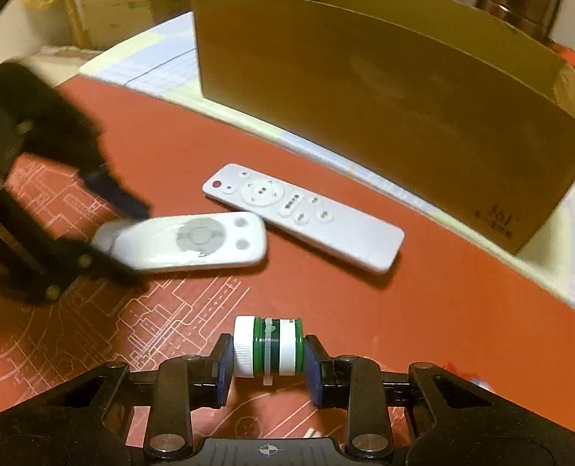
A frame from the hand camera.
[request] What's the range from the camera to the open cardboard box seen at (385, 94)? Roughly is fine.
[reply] Approx. 22 cm
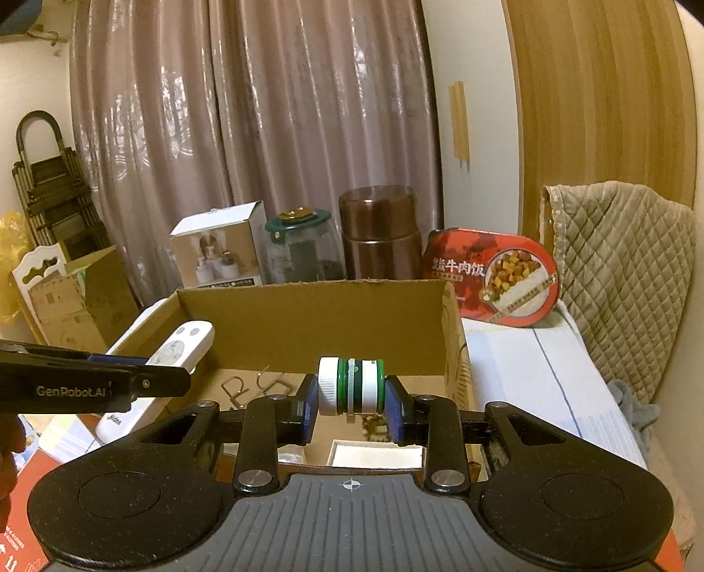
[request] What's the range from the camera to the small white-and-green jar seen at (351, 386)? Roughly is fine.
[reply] Approx. 12 cm
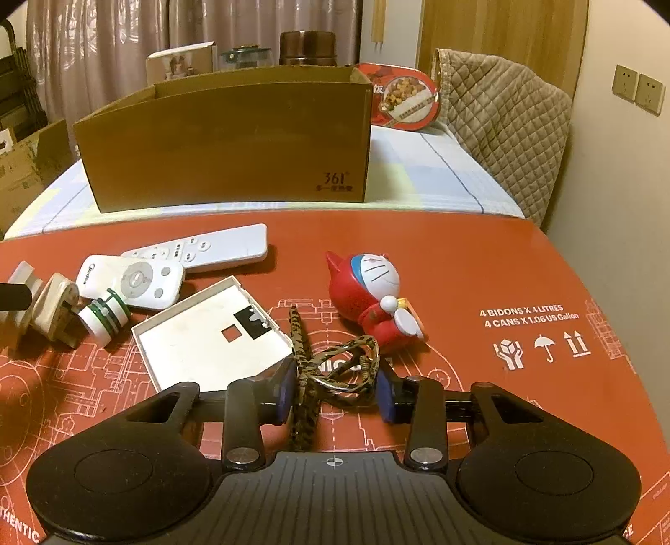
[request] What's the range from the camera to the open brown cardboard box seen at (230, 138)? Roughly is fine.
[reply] Approx. 27 cm
